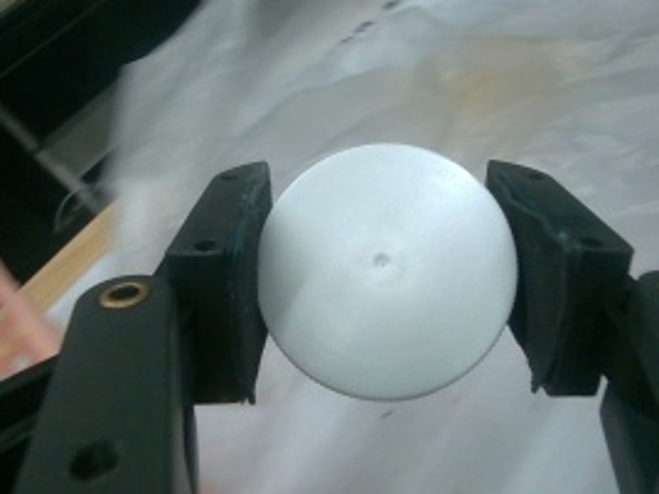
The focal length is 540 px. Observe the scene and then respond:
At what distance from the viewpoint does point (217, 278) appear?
0.260 ft

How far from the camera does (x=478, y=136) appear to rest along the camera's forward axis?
31.1 centimetres

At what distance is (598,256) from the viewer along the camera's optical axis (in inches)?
2.95

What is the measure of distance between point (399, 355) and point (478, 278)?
1.9 cm

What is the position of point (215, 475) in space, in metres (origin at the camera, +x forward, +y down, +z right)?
(0.241, 0.102, -0.051)

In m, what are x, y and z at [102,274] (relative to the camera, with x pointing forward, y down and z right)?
(0.388, 0.019, -0.162)

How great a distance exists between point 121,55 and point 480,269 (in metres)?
1.76

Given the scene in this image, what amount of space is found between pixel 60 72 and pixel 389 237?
5.506ft

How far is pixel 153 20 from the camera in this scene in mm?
1650

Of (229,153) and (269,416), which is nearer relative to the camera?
(269,416)

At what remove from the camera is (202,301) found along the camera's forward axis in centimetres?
8.1

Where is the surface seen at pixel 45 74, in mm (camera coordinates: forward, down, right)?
(1482, -473, -777)

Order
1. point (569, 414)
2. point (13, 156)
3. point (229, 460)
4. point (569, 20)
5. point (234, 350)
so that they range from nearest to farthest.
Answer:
point (234, 350)
point (569, 414)
point (229, 460)
point (569, 20)
point (13, 156)

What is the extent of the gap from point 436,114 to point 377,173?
10.21 inches

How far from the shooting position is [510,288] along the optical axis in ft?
0.29

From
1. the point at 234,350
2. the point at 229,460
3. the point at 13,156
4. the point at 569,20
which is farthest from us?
the point at 13,156

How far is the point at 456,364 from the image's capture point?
0.09m

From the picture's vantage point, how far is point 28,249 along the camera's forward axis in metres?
1.68

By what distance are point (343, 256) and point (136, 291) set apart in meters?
0.03

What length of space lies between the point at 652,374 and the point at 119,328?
67 millimetres

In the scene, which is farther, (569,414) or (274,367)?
(274,367)

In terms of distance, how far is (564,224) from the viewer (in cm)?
8.3

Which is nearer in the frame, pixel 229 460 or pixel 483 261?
pixel 483 261
